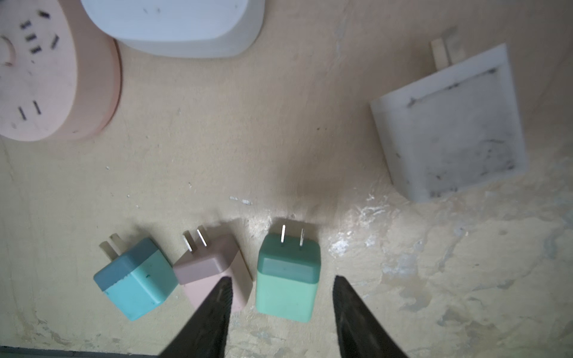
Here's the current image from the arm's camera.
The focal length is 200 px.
Question: Would you agree or disagree that, from the camera's view, the pink charger located at (x=211, y=266) is not on the gripper's left?
Answer: Disagree

Question: If the blue charger located at (x=136, y=279) stays put and the mint-green charger plug is nudged sideways toward it, is the mint-green charger plug nudged right or left?
Answer: Left

Question: Which way would a fan aimed from the mint-green charger plug at the blue charger located at (x=136, y=279) push the air, left or right as seen by the camera?
Answer: Left

